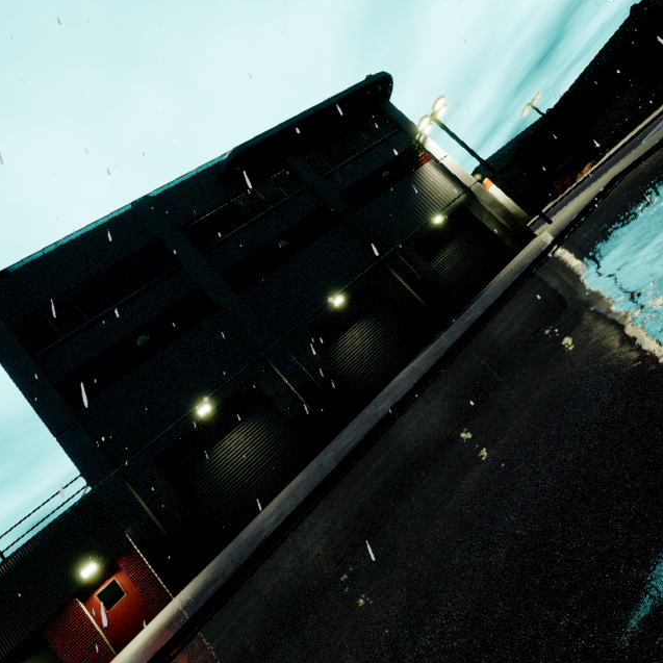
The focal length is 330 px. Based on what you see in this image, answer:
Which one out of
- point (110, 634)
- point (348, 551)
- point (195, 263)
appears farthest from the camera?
point (195, 263)

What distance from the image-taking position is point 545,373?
465 cm

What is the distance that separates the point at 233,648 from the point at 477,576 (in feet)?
15.1

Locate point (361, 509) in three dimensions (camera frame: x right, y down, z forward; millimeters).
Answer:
(520, 3077, 5764)

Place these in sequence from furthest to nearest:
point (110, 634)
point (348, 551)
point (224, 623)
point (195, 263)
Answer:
point (195, 263)
point (110, 634)
point (224, 623)
point (348, 551)

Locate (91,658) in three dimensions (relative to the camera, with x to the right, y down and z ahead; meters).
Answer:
(-8.00, 10.87, 11.08)

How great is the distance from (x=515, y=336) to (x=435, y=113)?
19.6 meters

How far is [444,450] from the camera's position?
513cm

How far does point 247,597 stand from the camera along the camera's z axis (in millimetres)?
6572

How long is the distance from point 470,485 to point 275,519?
24.4 ft

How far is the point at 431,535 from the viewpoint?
11.7 feet

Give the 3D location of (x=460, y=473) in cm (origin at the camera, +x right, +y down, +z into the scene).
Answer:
(162, 177, 418)

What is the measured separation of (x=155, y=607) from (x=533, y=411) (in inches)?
573

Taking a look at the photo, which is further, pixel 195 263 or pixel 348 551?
pixel 195 263

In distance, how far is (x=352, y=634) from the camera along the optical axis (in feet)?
10.5

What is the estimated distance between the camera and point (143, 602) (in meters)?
11.8

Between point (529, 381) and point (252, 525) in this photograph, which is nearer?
point (529, 381)

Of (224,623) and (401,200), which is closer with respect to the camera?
(224,623)

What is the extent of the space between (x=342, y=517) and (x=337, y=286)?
12251mm

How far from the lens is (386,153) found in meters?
20.5

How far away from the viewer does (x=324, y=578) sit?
468cm

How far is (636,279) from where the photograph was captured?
491cm

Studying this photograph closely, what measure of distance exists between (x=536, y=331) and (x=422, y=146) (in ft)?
61.2
